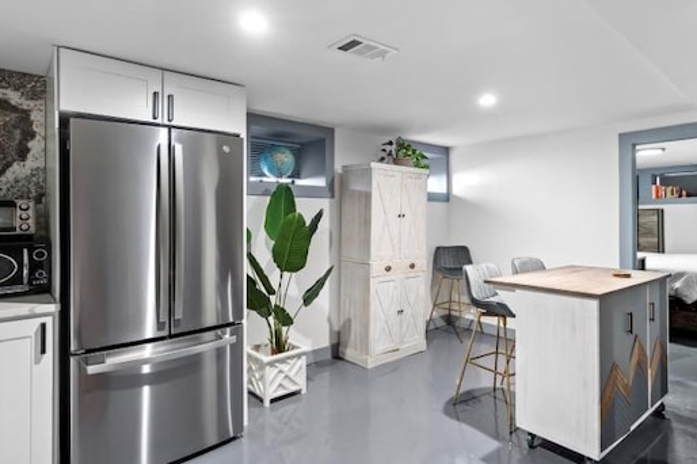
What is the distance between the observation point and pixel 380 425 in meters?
3.02

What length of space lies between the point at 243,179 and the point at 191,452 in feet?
5.49

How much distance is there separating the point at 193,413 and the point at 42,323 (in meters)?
0.94

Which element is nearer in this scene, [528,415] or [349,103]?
[528,415]

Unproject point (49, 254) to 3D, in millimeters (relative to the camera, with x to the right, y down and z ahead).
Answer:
(-1635, 125, 2525)

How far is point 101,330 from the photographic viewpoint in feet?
7.81

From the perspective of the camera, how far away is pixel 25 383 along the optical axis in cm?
224

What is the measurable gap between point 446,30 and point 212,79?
151 cm

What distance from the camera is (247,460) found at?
2623 mm

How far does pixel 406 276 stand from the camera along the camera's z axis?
179 inches

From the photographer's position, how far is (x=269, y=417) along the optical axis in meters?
3.19

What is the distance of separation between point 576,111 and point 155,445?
13.1ft

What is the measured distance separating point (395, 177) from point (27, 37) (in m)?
2.97

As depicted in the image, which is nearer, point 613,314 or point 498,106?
point 613,314

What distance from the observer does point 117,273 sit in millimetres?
2419

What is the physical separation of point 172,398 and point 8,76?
218 cm

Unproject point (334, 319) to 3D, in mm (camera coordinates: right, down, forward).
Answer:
(-140, 893, 4566)

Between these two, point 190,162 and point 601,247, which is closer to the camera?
point 190,162

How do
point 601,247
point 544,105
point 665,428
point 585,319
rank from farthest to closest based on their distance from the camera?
point 601,247 → point 544,105 → point 665,428 → point 585,319

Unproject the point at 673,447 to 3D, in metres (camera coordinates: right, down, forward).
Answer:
(1.96, 1.30, 2.61)

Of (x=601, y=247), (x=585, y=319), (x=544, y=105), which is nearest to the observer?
(x=585, y=319)

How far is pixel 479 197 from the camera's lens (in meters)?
5.49

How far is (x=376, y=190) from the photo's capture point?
14.0ft
